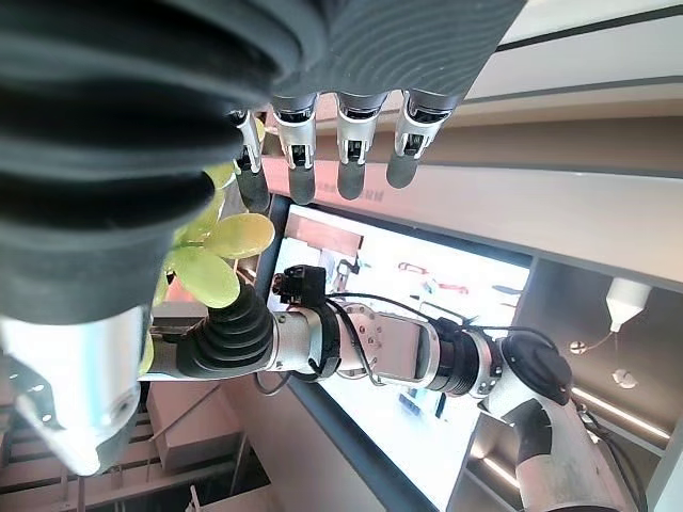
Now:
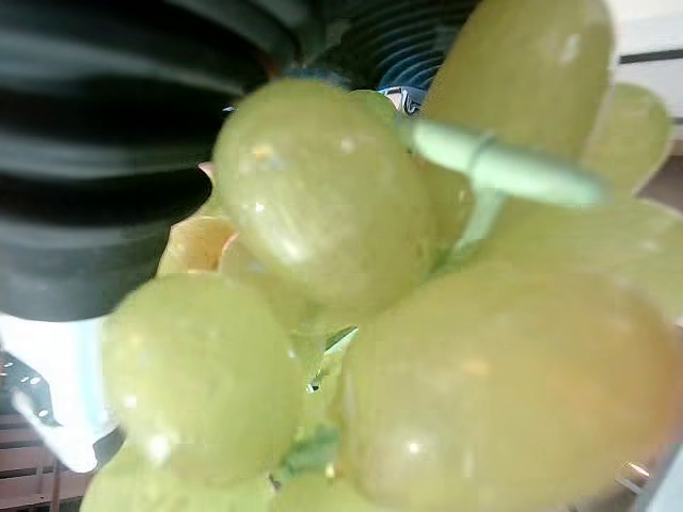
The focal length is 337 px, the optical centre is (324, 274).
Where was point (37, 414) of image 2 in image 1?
on the gripper
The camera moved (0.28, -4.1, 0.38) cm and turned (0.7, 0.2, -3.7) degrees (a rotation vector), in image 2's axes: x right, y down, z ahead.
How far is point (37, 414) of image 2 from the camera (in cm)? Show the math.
In image 1: it moves with the camera, so can't triangulate
Depth ~ 7.5 cm
